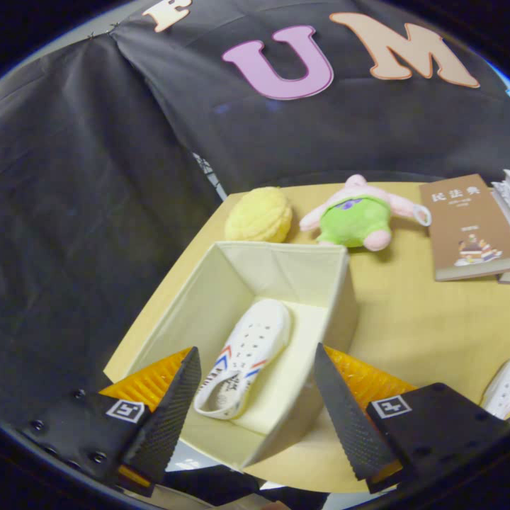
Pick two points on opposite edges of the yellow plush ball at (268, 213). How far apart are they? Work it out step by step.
Physical size ≈ 14.5 cm
Endpoints: (229, 212), (291, 215)
Size in the image = √((291 − 229)² + (215 − 212)²) = 62 px
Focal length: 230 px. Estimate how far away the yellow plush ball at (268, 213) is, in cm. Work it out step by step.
Depth = focal length × physical size ÷ size in the image = 230 × 14.5 ÷ 62 = 53.8 cm
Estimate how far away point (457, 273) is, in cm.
27.5
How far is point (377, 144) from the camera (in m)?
0.551
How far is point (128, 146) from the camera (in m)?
0.617
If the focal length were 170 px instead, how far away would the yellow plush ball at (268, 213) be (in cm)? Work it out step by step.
Depth = focal length × physical size ÷ size in the image = 170 × 14.5 ÷ 62 = 39.8 cm
